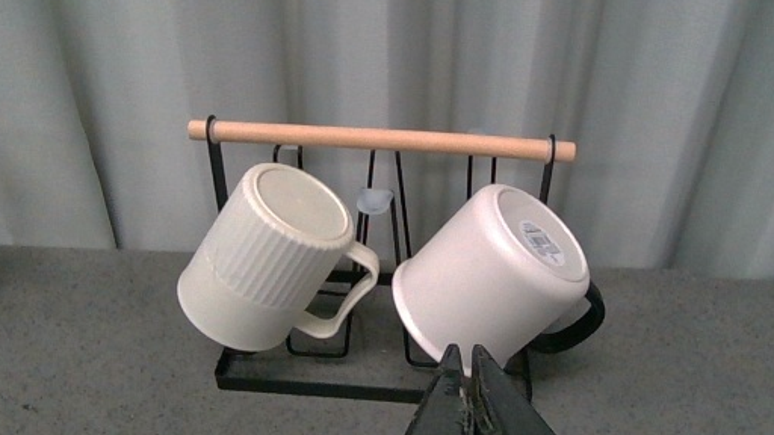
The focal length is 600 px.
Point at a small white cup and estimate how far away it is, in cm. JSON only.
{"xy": [502, 269], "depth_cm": 32.9}
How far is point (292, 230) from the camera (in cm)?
34.0
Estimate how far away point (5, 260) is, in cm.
56.7
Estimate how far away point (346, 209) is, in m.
0.40
